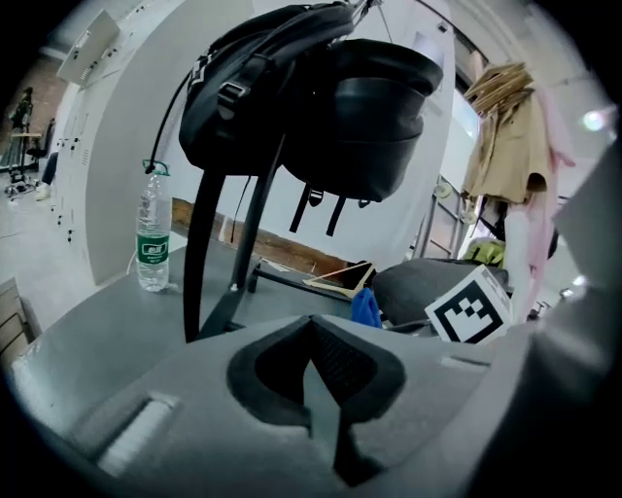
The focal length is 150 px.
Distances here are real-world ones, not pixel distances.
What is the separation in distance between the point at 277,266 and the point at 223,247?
292mm

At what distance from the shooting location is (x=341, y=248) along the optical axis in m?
0.782

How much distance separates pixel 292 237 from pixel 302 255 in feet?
0.356

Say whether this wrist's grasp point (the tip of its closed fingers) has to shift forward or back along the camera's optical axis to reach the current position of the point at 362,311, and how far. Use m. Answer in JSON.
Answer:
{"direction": "forward", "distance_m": 0.109}

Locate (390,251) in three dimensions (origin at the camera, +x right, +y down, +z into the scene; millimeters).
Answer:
(473, 27, 819)

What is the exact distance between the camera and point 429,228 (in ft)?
3.201

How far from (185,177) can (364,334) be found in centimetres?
95.7

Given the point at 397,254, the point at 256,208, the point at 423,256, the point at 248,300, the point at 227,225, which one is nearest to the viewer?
the point at 256,208

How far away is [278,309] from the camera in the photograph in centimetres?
46.4

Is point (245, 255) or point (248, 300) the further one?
point (248, 300)

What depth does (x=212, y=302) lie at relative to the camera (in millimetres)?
364

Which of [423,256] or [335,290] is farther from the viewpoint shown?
[423,256]

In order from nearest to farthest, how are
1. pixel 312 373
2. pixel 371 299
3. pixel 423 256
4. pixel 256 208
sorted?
pixel 256 208 < pixel 371 299 < pixel 312 373 < pixel 423 256

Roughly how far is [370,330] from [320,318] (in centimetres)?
3.6

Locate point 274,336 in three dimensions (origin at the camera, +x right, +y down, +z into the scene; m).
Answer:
(-0.021, 0.051, 0.075)

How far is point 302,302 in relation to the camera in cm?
55.5

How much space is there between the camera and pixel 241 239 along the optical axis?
0.216m

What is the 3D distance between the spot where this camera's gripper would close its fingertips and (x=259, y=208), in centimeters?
17.1

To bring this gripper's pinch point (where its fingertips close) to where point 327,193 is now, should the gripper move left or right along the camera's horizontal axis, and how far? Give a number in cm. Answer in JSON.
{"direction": "right", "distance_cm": 6.9}

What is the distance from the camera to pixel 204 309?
329 mm

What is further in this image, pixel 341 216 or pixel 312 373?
pixel 341 216

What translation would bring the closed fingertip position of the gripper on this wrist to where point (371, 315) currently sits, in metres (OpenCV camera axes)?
(0.091, 0.060, 0.109)

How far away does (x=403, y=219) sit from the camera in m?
0.777

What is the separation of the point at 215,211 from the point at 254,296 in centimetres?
38.9

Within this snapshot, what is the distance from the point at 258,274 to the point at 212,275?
269mm

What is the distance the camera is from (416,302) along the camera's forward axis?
277mm

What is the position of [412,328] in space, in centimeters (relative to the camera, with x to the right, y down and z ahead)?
(15.1, 12.2, 17.7)
